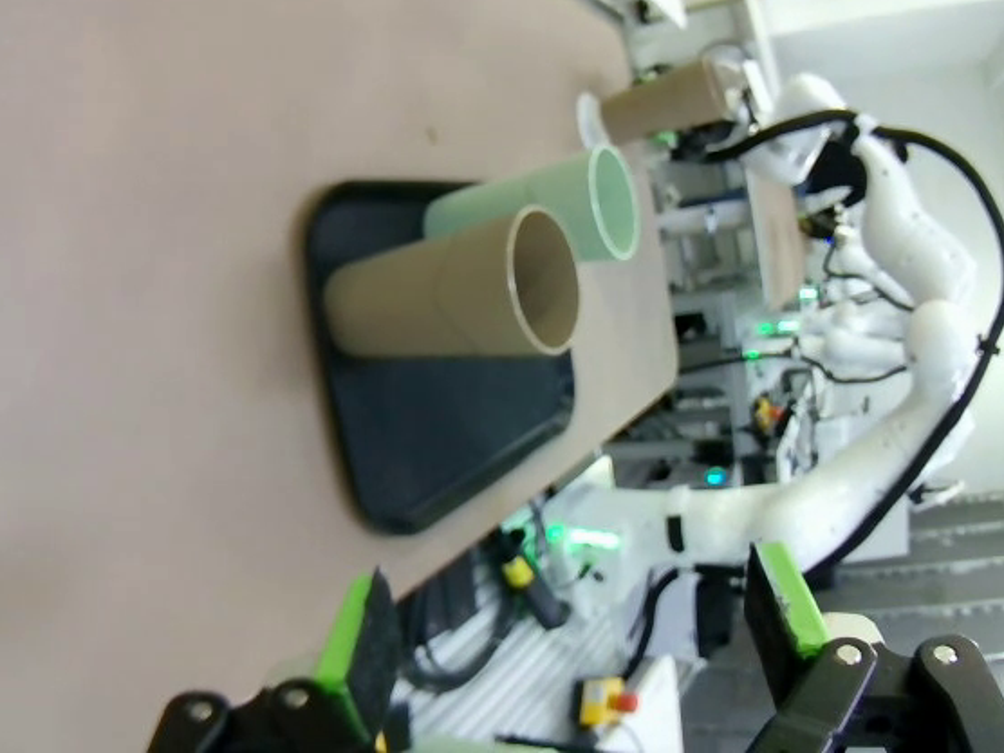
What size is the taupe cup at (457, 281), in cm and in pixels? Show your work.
Real span ≈ 16.6 cm
Edges: (327, 284), (576, 280)
Span in the image = √((576 − 327)² + (284 − 280)²) = 249 px
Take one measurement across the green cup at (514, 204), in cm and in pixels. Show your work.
Real span ≈ 16.9 cm
Edges: (430, 204), (638, 204)
Span in the image = 638 − 430 = 208 px
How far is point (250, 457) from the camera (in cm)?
37.2
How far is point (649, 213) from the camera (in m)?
1.03
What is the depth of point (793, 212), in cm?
280.9
